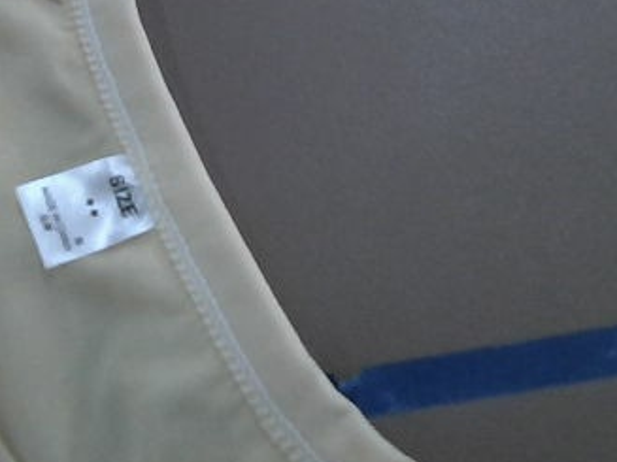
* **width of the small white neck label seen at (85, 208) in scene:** 2.6 cm
